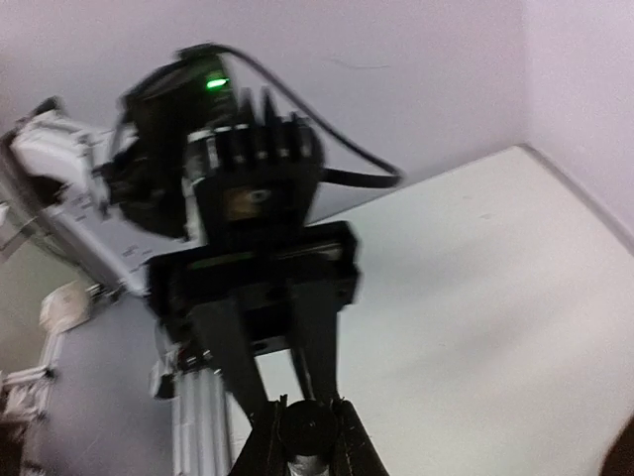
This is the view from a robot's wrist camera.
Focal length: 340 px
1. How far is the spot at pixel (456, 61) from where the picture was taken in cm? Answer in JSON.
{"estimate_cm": 59.4}
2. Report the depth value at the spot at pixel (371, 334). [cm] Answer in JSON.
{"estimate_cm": 47.4}
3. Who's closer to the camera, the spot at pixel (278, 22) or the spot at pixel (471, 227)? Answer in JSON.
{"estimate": "spot at pixel (278, 22)"}
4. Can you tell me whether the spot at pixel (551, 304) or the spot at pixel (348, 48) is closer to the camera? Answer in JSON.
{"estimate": "spot at pixel (551, 304)"}
